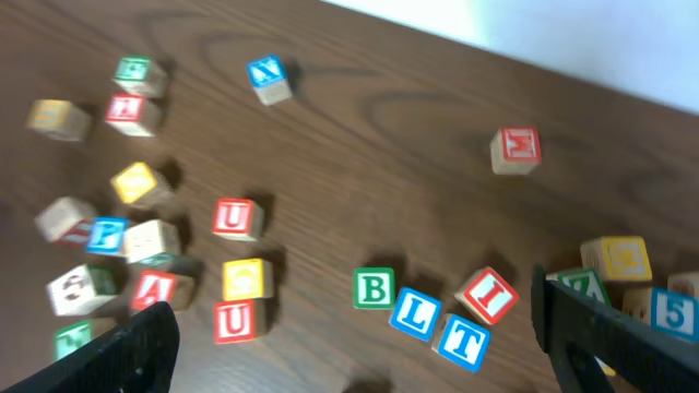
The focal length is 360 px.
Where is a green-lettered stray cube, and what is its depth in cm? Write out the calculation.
Location: (375, 278)
Endpoints: (374, 268), (374, 309)
Apparent span = 309 − 268 = 41 px
Actual span ≈ 3.0 cm
Depth = focal length × actual span ÷ apparent span = 360 × 3.0 ÷ 41 = 26.3 cm
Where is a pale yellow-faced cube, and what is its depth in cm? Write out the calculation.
Location: (59, 119)
Endpoints: (52, 137), (67, 101)
Apparent span = √((67 − 52)² + (137 − 101)²) = 39 px
Actual span ≈ 4.0 cm
Depth = focal length × actual span ÷ apparent span = 360 × 4.0 ÷ 39 = 36.9 cm
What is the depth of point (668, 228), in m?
0.295
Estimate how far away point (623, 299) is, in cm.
27.3
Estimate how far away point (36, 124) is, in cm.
33.7
